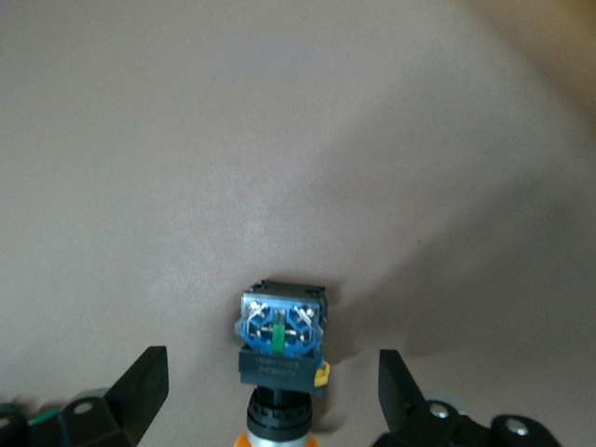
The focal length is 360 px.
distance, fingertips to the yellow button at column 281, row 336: 0.9 inches
